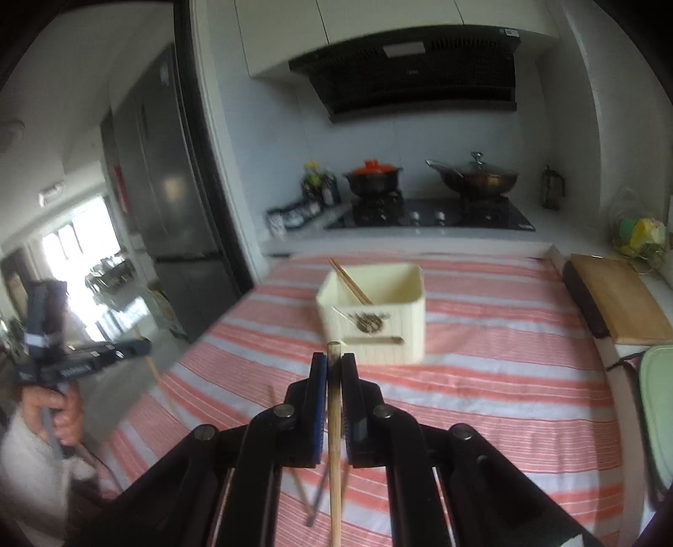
Query: Is the breadth of the cream utensil box smaller than 28 centimetres? Answer yes or no.
Result: Yes.
Query: What's the distance between the striped cloth seen at (512, 365) and the cream utensil box seen at (386, 331) (centimeters)? Reply in plain English.
Result: 22.4 centimetres
